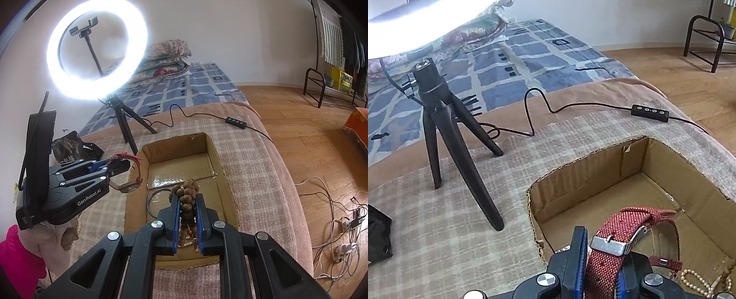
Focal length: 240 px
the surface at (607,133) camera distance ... 0.374 meters
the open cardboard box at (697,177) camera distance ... 0.216 meters
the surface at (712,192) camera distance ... 0.201 meters
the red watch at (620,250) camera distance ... 0.084 meters
